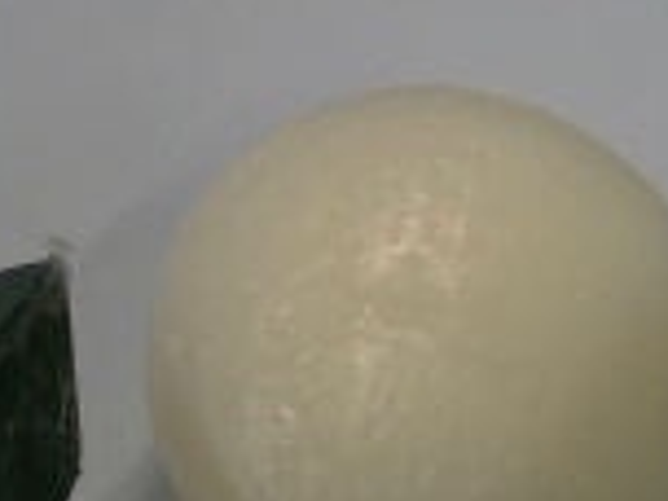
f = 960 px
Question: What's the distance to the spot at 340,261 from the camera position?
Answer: 104mm.

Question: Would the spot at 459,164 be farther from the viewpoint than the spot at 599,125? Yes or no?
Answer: No.

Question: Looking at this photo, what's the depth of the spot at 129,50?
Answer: 159mm.

